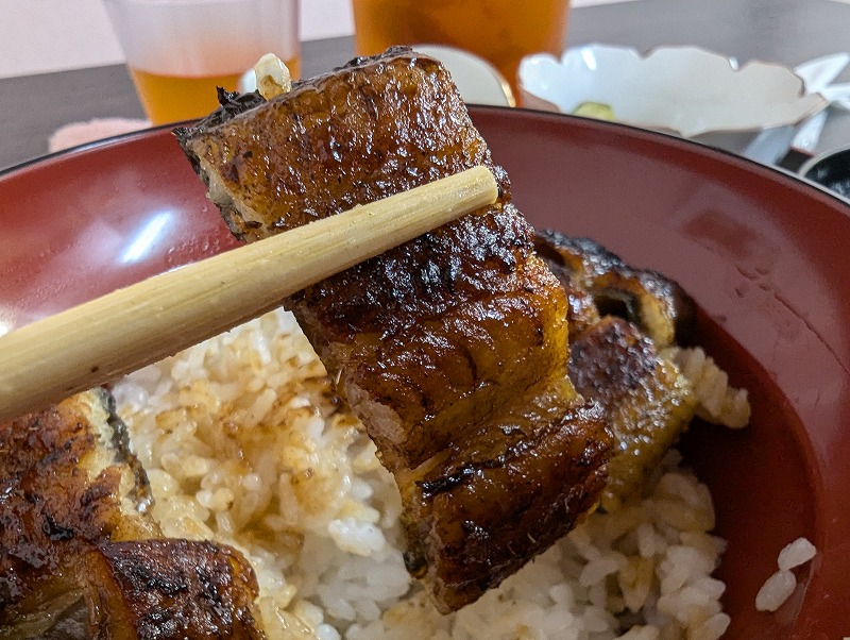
The 3D distance between the white flower-shaped dish at (x=668, y=87) and the pink object on table at (x=92, y=132) comes to 20.2 cm.
The pink object on table has a depth from the camera of 35.4 cm.
In the comparison between the white flower-shaped dish and pixel (x=383, y=357), the closer to the camera is pixel (x=383, y=357).
From the lens, pixel (x=136, y=178) is about 25.6 cm away.
Pixel (x=458, y=434) lies at roughly 19.2 cm from the camera.
The camera's distance to pixel (x=407, y=183) comes out to 19.4 cm.
